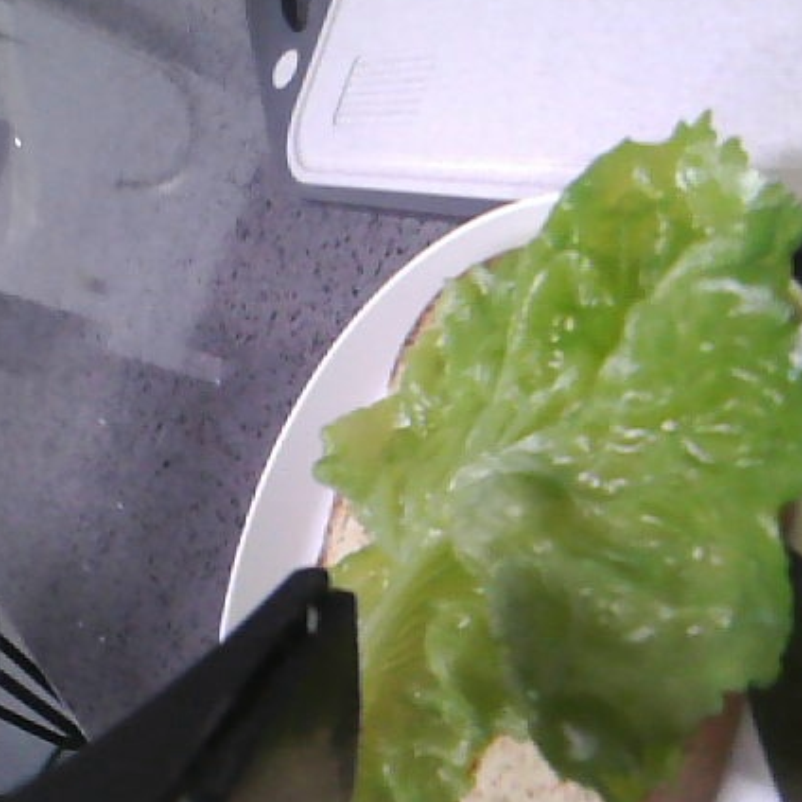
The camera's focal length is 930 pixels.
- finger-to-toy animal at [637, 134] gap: not in view
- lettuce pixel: [610, 454]
